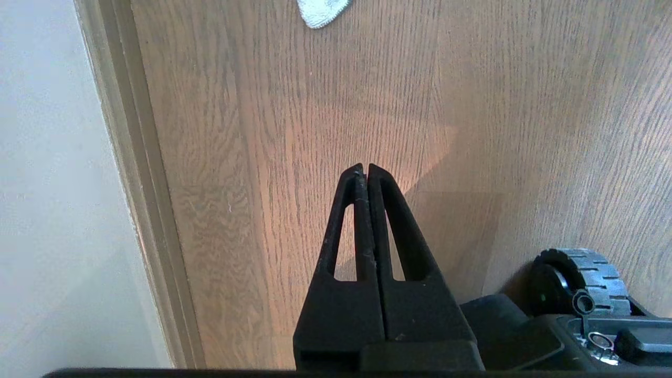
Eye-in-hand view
distance camera the baseboard @ column 142, row 184
43.9 centimetres.
distance camera the point at column 215, row 128
46.8 centimetres.
Range to the point at column 557, row 76?
43.7 centimetres.
